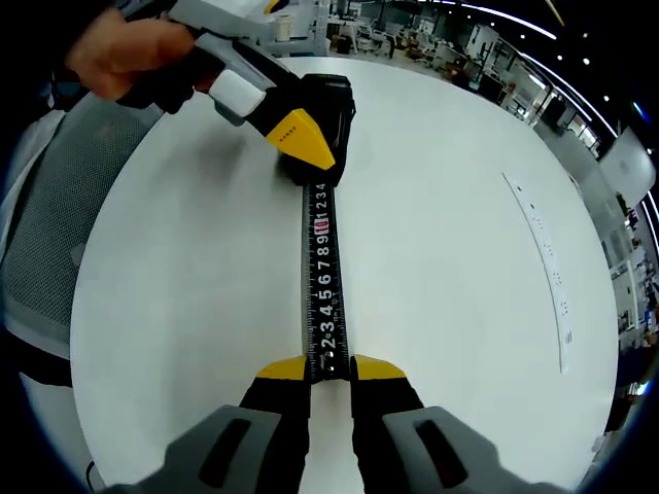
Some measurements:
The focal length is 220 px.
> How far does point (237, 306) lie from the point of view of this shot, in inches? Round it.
Around 5 inches.
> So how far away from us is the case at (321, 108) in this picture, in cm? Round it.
Around 13 centimetres.
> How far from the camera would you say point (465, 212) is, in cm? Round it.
Around 20 centimetres.
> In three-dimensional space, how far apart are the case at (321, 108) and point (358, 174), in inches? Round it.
Around 3 inches.
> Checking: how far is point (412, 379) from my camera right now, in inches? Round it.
Around 5 inches.
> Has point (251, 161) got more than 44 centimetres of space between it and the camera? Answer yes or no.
No.
